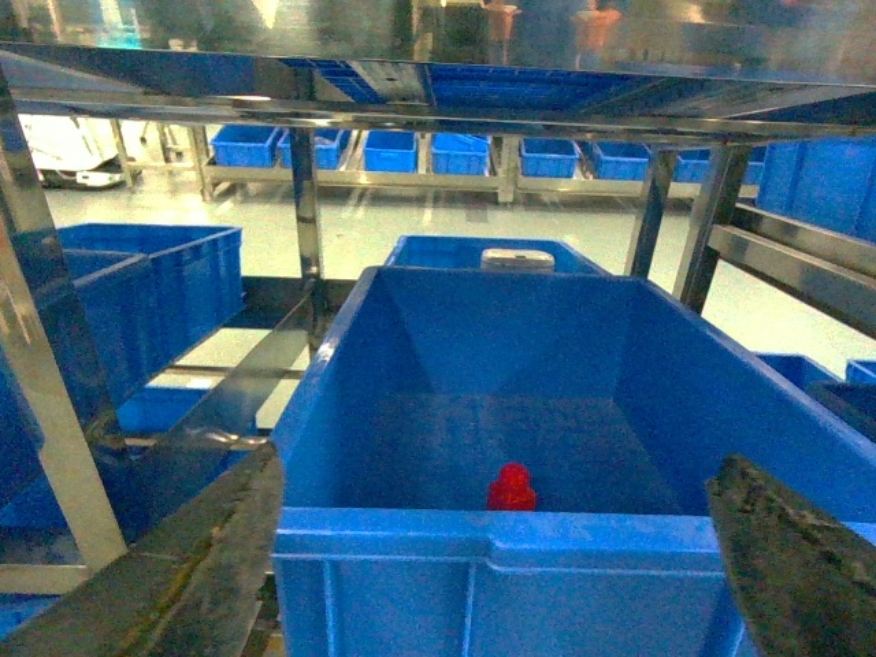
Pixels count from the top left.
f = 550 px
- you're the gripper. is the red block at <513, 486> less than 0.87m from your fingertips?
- Yes
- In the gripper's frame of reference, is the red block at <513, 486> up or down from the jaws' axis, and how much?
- Down 0.275m
